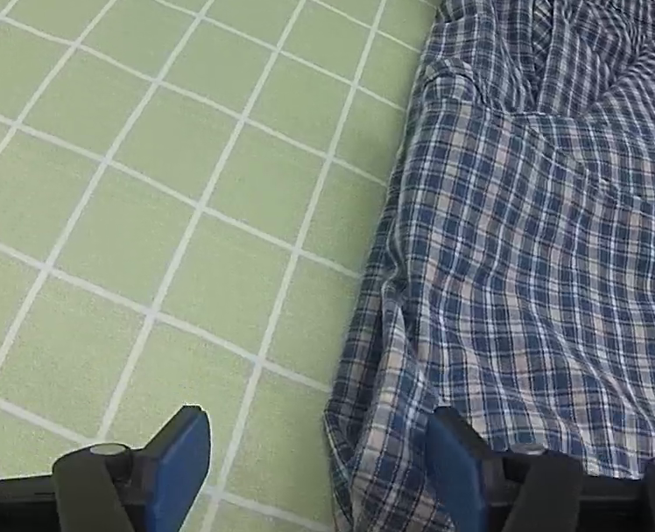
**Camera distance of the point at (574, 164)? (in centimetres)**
25.3 cm

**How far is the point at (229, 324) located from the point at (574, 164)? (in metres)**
0.152 m

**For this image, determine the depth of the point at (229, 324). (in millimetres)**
210 mm

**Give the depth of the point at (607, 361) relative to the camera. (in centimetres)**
23.0 cm

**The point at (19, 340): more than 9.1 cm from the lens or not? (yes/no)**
yes

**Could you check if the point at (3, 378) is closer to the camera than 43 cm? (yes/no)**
yes

